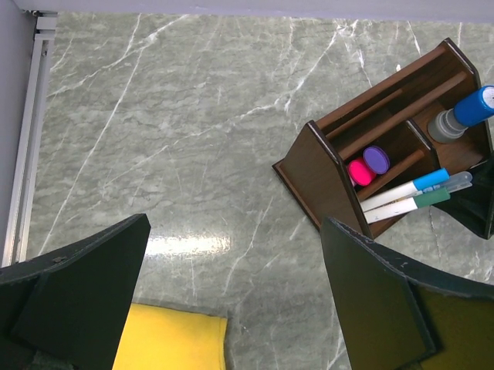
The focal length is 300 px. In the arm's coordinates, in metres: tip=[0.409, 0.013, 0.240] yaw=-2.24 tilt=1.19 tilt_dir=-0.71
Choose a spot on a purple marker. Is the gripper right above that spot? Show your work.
Purple marker: pixel (376, 159)
Where the gripper would land: (224, 257)
Error right in the image ≈ 0.126 m
Error up in the image ≈ 0.074 m
Image right, in the arm's axes = (cos(yaw), sin(yaw)) = (cos(-2.24), sin(-2.24)) = (-0.620, -0.784)
Image up, in the arm's axes = (-sin(yaw), cos(yaw)) = (0.784, -0.620)
Move = error right × image right + error up × image up = 0.126 × (-0.620, -0.784) + 0.074 × (0.784, -0.620) = (-0.020, -0.145) m
Target = tip + move = (0.409, 0.013) + (-0.020, -0.145) = (0.389, -0.132) m
Length of the move = √((-0.020)² + (-0.145)²) = 0.146 m
Lined up (within 0.02 m)? 0.146 ≥ 0.02, so no
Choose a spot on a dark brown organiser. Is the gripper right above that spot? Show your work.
Dark brown organiser: pixel (436, 79)
Where the gripper would land: (224, 257)
Error right in the image ≈ 0.225 m
Error up in the image ≈ 0.187 m
Image right, in the arm's axes = (cos(yaw), sin(yaw)) = (cos(-2.24), sin(-2.24)) = (-0.620, -0.784)
Image up, in the arm's axes = (-sin(yaw), cos(yaw)) = (0.784, -0.620)
Move = error right × image right + error up × image up = 0.225 × (-0.620, -0.784) + 0.187 × (0.784, -0.620) = (0.007, -0.292) m
Target = tip + move = (0.409, 0.013) + (0.007, -0.292) = (0.416, -0.279) m
Length of the move = √(0.007² + (-0.292)²) = 0.292 m
Lined up (within 0.02 m)? 0.292 ≥ 0.02, so no
